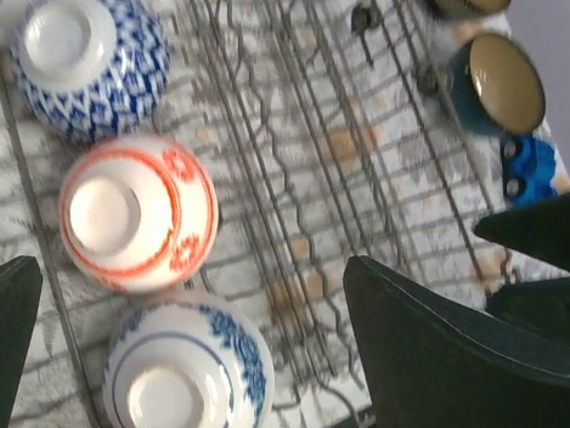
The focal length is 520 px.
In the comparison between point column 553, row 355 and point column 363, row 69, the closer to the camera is point column 553, row 355.
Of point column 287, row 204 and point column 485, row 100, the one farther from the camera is point column 485, row 100.
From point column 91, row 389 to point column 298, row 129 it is 30 centimetres.
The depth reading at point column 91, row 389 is 35 centimetres.
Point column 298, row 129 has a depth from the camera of 51 centimetres.
